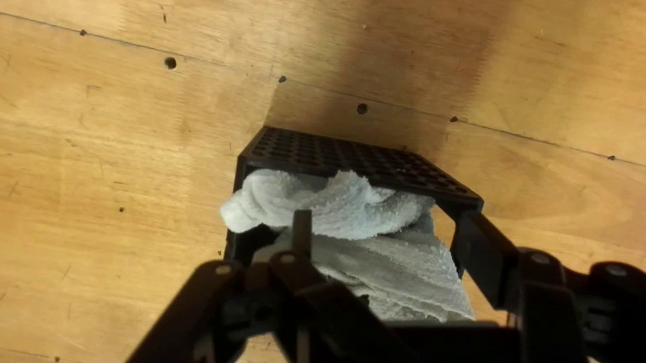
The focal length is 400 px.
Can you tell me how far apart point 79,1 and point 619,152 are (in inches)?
18.19

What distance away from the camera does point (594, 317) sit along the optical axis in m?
0.116

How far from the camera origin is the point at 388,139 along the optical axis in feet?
1.126

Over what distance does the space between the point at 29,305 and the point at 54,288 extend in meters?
0.030

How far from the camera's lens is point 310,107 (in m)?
0.334

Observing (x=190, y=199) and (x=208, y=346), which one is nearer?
(x=208, y=346)

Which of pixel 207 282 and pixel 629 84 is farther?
pixel 629 84

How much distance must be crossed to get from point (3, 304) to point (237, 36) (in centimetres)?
32.9

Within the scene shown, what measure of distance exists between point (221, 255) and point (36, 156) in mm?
177

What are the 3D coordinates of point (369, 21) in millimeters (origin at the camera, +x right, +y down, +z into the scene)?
(37, -127, 318)

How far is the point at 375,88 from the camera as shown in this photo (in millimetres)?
332

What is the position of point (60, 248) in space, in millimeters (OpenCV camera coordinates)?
(-236, 60, 357)

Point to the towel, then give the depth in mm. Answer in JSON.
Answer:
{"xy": [346, 214], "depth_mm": 193}

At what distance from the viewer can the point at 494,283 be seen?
136mm

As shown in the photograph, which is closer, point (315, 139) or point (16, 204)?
point (315, 139)

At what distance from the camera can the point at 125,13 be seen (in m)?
0.310

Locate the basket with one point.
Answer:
[340, 153]

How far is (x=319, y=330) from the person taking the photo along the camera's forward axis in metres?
0.091

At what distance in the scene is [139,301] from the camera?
374mm
